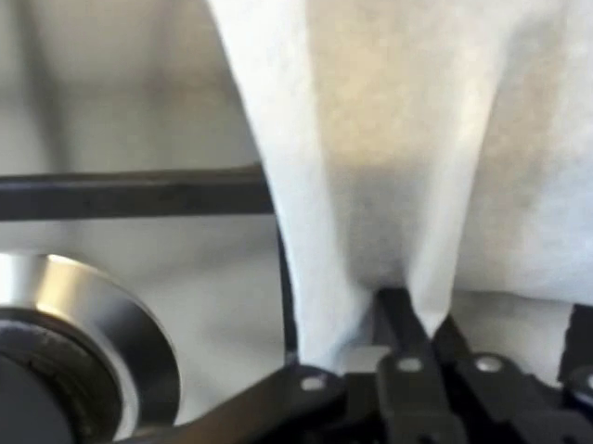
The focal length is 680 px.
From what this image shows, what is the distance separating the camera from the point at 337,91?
0.142 metres

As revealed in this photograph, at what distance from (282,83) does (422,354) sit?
0.061 metres

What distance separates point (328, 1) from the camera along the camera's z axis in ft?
0.447

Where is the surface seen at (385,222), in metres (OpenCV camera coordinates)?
(0.020, 0.000, 0.152)

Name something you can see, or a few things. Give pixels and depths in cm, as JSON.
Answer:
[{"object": "paper towel", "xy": [498, 133], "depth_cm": 14.6}]

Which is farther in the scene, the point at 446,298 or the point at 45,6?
the point at 45,6

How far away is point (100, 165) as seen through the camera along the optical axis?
258mm

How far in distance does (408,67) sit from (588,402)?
72 millimetres

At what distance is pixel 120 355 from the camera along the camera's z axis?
0.933 ft

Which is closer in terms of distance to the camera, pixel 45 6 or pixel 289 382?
pixel 289 382

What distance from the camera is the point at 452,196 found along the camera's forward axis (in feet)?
0.481

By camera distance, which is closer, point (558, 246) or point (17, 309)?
point (558, 246)

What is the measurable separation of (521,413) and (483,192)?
59 mm

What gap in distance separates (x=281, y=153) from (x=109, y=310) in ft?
0.541

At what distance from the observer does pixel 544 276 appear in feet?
0.519

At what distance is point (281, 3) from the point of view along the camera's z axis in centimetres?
13.5

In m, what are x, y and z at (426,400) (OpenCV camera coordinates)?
(0.021, 0.030, 0.111)

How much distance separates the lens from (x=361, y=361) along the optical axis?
0.142 meters
